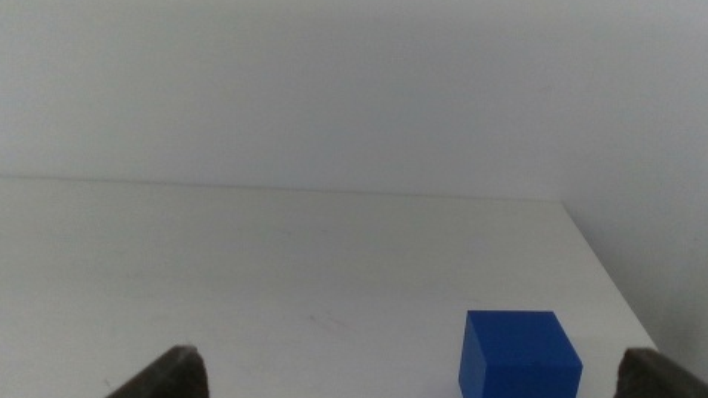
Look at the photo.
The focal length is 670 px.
How much distance separates the camera from the blue cube at <517, 373>, in meters?
Answer:
Roughly 0.329 m.
What's the z-distance of point <362, 309> from the camera, in meters?
Answer:
Looks like 0.467 m.
Estimate the real-world distance between the blue cube at <517, 373> and point <440, 263>. Give it in meters.
Answer:
0.209 m
need distance point <132, 229> to the worktop at <204, 272>
Give it in meters.
Answer:
About 0.099 m apart.
